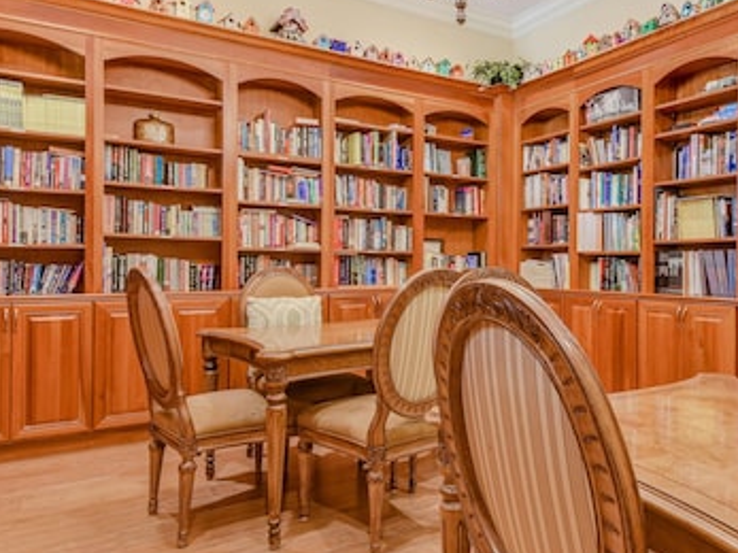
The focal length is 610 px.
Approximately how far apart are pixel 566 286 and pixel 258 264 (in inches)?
86.8

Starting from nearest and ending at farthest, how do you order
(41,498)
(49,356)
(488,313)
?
(488,313) < (41,498) < (49,356)

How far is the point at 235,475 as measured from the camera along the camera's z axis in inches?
125

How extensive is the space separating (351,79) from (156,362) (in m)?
2.65

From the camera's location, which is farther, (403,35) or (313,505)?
(403,35)

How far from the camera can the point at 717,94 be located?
3178 millimetres

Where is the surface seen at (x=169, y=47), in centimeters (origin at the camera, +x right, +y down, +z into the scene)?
(-116, -138, 385)

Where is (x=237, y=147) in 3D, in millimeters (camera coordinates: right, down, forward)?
(-803, -825, 4033)

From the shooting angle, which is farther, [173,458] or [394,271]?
[394,271]

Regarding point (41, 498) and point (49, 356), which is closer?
point (41, 498)

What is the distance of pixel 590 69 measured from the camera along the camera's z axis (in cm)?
399

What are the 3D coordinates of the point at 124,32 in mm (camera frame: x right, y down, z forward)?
(-1372, -1414, 3743)

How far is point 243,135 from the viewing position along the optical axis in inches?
163

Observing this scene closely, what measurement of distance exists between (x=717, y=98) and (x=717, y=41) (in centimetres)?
33

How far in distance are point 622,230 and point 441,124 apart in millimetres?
1858

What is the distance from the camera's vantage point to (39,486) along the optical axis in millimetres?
3174

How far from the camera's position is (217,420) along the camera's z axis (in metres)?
2.41

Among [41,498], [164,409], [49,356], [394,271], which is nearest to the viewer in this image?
[164,409]

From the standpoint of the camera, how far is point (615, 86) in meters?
3.83

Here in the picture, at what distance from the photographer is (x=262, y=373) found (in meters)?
2.45

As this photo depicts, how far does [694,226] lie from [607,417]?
3.31m

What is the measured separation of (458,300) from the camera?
838mm

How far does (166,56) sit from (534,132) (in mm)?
2745
